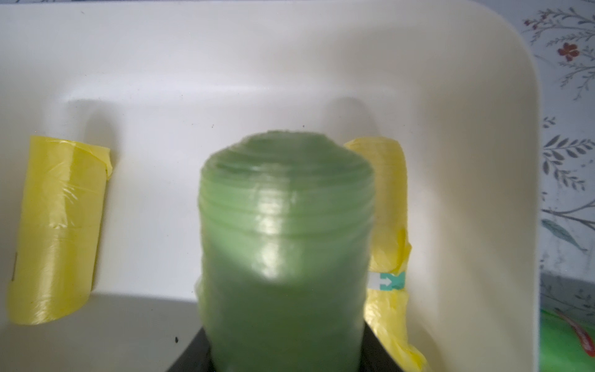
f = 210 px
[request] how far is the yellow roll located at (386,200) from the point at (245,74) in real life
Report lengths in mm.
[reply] 146 mm.
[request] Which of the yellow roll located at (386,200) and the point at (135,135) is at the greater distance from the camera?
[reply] The point at (135,135).
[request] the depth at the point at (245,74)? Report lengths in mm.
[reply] 179 mm.
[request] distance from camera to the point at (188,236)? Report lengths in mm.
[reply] 184 mm.
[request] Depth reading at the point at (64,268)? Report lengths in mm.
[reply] 154 mm.
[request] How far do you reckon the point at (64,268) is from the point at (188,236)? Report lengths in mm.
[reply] 85 mm.
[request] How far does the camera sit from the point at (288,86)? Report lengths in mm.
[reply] 177 mm.
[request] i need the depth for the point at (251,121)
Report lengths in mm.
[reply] 180 mm.
